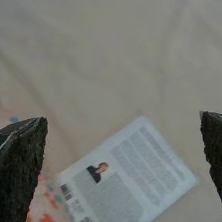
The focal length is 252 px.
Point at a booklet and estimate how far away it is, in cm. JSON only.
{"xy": [128, 180], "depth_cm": 40.4}
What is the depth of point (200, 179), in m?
0.392
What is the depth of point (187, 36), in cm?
57.5
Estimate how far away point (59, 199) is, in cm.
33.7
